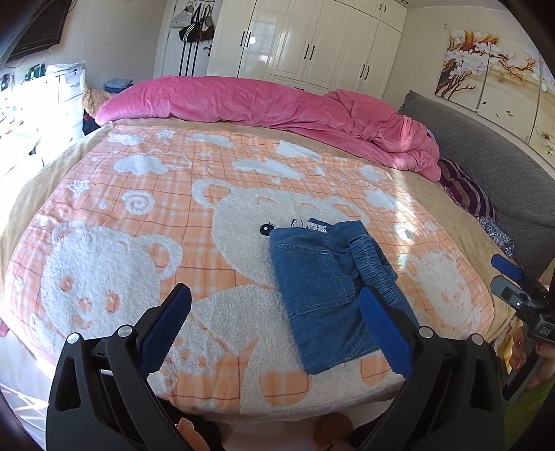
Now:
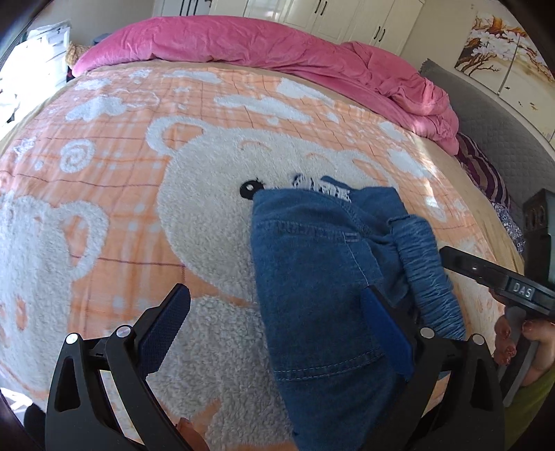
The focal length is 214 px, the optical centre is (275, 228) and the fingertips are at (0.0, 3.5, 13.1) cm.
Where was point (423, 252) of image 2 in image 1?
[365, 254]
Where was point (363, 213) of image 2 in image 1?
[333, 238]
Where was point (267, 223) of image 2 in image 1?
[279, 245]
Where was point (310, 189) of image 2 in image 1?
[301, 227]
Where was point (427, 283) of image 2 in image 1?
[368, 269]
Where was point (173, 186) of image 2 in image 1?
[220, 228]
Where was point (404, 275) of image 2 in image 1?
[356, 267]
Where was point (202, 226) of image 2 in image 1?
[241, 250]
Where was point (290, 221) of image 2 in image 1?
[291, 244]
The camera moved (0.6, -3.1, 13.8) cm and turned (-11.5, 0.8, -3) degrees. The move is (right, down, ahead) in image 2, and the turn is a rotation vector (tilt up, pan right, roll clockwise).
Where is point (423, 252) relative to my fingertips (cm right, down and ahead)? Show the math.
Same point in image 1: (365, 254)
Lens distortion: too large to triangulate
Depth by eye: about 12.7 cm
Right of the camera: about 10.7 cm
Down from the camera: about 1.8 cm
From the fingertips = (right, down, depth) - fingertips = (10.7, 1.8, 12.7) - (0.0, 3.5, 13.1) = (10.7, -1.7, -0.4) cm
Would the fingertips close on that exact spot? no
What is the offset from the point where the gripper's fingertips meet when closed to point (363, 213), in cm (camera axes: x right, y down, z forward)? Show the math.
Same point in image 1: (333, 238)
Lens distortion: too large to triangulate
Depth by eye: about 18.0 cm
Right of the camera: about 7.8 cm
Down from the camera: about -1.3 cm
From the fingertips = (right, down, depth) - fingertips = (7.8, -1.3, 18.0) - (0.0, 3.5, 13.1) = (7.8, -4.8, 4.9) cm
Would the fingertips close on that exact spot? no
